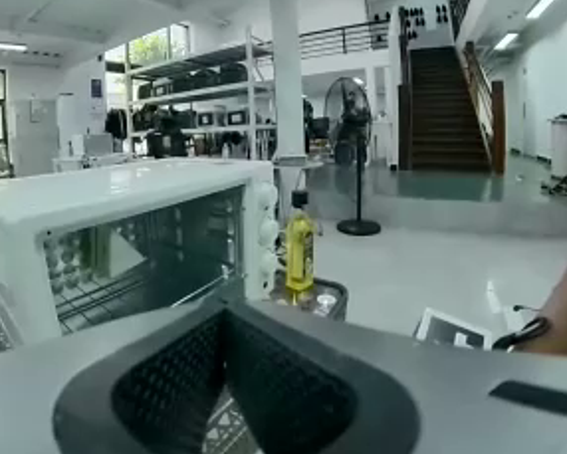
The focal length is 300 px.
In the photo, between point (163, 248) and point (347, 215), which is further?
point (347, 215)

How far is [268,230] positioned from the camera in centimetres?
53.2

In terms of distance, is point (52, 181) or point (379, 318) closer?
point (52, 181)

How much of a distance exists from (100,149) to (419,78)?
6.01 metres

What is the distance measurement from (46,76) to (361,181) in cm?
583.3

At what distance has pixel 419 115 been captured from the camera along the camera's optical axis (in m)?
5.48

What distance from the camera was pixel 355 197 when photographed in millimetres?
3205

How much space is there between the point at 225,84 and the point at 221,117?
1.259 ft

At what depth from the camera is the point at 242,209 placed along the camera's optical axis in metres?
0.49

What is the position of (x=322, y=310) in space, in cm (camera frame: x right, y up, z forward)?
(7.7, -16.5, 61.5)

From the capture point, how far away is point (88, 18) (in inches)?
122.96

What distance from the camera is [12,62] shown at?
3.43 meters

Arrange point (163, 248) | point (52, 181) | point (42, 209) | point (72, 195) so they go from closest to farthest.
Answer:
1. point (42, 209)
2. point (72, 195)
3. point (52, 181)
4. point (163, 248)

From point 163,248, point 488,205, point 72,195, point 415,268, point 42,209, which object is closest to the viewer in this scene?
point 42,209

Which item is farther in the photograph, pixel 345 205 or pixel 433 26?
pixel 433 26

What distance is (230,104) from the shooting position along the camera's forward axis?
3.33 metres

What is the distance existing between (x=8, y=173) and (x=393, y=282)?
237.29 inches

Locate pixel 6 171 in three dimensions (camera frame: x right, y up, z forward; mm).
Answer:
(-4901, 733, 3914)

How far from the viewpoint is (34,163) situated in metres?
4.38

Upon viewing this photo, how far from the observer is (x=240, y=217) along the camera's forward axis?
0.50 metres

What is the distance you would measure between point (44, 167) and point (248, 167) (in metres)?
6.16

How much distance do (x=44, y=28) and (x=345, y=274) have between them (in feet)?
16.59

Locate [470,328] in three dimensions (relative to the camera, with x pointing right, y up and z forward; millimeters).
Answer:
(158, -90, 246)
